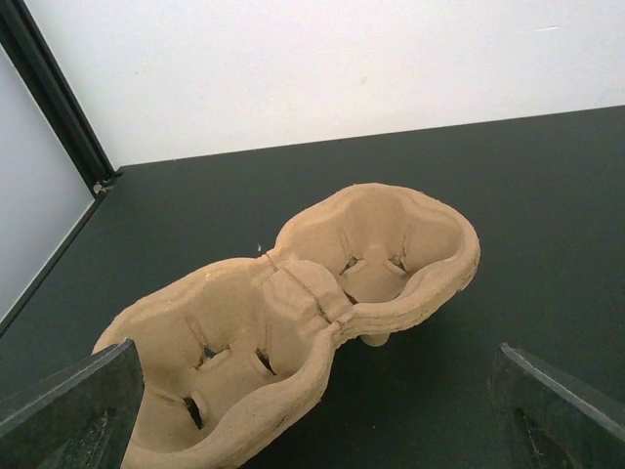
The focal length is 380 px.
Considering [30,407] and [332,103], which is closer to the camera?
[30,407]

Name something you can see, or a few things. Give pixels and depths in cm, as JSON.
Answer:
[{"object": "brown pulp tray", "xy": [303, 313], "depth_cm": 19.4}]

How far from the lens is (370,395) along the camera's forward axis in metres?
0.213

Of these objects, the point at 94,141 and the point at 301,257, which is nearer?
the point at 301,257

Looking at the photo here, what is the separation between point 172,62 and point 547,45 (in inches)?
16.60

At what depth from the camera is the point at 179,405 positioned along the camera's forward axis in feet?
0.629

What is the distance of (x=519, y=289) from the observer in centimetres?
25.5

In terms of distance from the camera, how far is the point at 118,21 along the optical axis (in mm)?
411

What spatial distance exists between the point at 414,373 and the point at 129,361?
0.561 feet

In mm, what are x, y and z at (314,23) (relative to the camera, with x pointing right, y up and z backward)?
(2, 230, -410)

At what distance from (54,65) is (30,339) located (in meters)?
0.322

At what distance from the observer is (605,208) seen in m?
0.305

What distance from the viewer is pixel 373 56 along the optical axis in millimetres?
430

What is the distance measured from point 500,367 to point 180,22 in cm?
45.5

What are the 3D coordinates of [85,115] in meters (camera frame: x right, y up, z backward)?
(-0.288, 0.153, -0.479)

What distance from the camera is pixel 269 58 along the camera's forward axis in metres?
0.433

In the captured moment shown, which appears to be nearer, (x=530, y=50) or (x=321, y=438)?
(x=321, y=438)

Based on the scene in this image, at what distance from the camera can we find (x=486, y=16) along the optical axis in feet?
1.319
